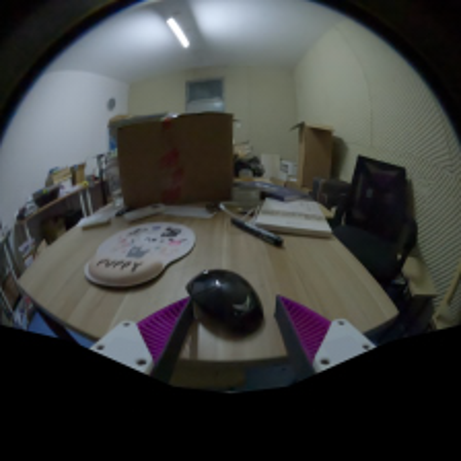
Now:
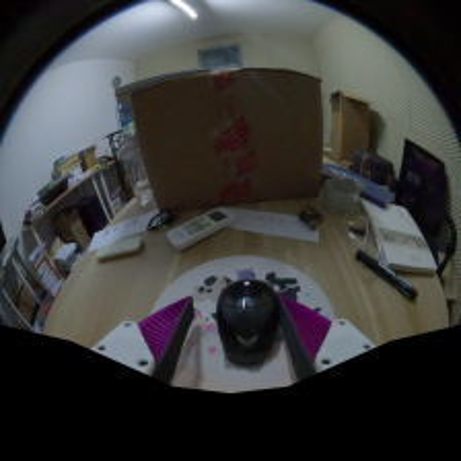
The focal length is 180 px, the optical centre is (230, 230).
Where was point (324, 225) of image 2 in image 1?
[221, 211]
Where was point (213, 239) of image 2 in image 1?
[149, 217]
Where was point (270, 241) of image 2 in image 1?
[180, 217]
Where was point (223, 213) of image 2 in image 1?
[159, 205]
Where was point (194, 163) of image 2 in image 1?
[147, 175]
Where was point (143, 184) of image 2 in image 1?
[118, 192]
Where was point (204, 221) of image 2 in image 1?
[148, 209]
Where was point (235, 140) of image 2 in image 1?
[171, 161]
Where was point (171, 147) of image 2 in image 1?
[135, 164]
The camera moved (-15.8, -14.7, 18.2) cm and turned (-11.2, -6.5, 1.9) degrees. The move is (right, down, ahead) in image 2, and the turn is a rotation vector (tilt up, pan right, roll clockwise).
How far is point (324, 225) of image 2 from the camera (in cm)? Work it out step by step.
In image 1: (221, 211)
Lens distortion: too large to triangulate
Depth ≈ 32.6 cm
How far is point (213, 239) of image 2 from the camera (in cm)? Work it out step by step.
In image 1: (149, 217)
Lens distortion: too large to triangulate
Depth ≈ 33.1 cm
